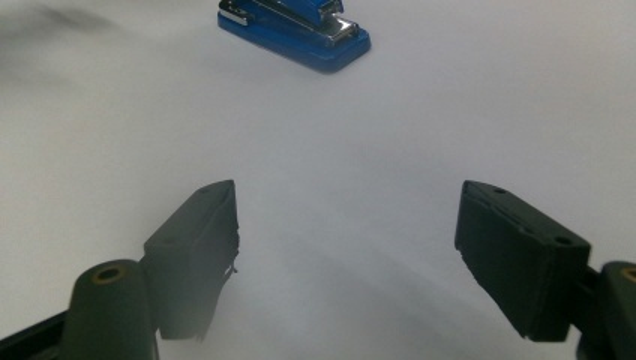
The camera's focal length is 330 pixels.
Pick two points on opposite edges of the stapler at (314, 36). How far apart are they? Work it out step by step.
Actual size ≈ 9.9 cm
Edge pixels: (240, 36), (368, 36)
Apparent size = 368 − 240 = 128 px
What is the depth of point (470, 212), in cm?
8.6
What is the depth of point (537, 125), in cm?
17.4
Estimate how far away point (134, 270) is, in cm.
6.3
